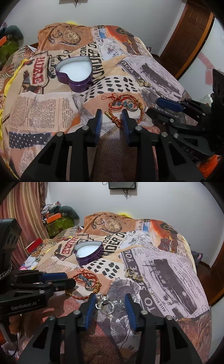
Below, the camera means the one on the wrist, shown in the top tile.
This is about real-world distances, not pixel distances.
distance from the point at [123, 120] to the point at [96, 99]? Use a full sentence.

The distance separating the point at [123, 120] and the point at [96, 99] is roughly 64 mm.

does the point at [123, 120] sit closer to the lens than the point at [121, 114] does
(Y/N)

Y

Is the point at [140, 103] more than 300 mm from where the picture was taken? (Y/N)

N

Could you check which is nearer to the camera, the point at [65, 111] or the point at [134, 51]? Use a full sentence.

Of the point at [65, 111] and the point at [134, 51], the lower depth value goes to the point at [65, 111].

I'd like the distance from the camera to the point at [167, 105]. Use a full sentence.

The distance between the lens and the point at [167, 105] is 143 mm.

